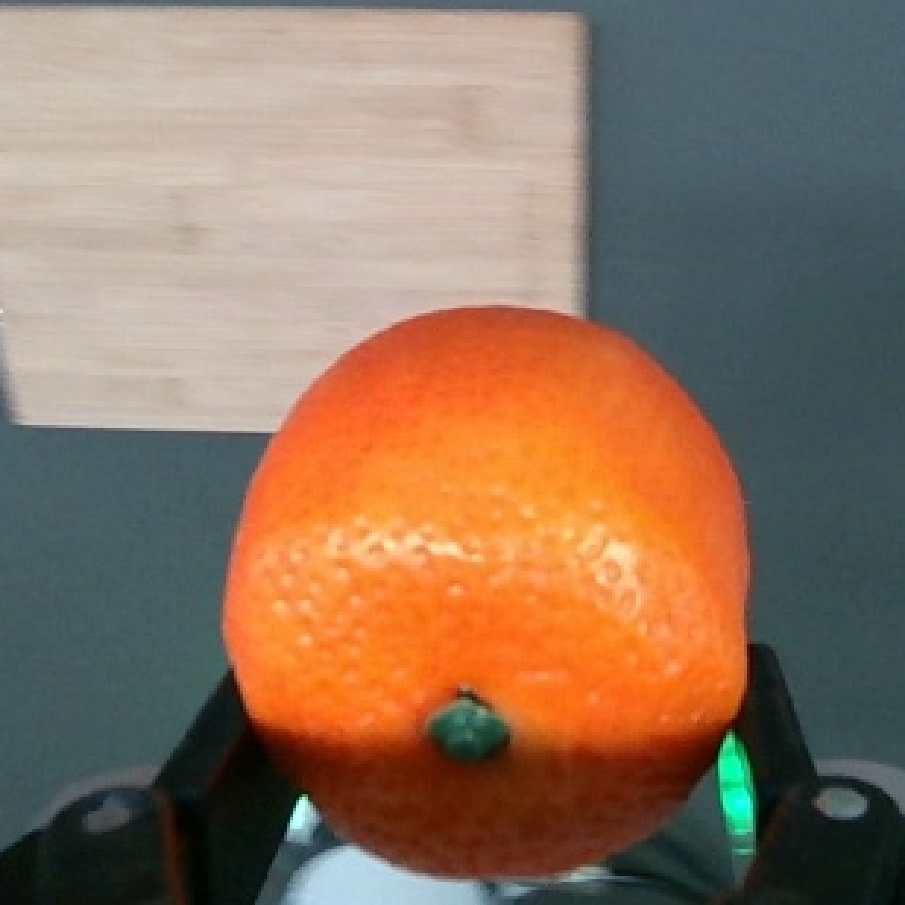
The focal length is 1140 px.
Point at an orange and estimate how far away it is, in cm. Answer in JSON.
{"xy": [490, 572], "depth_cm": 12.5}
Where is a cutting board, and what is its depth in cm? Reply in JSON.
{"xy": [215, 191], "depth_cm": 60.4}
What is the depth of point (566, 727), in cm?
12.8
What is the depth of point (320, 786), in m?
0.14
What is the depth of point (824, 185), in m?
0.60
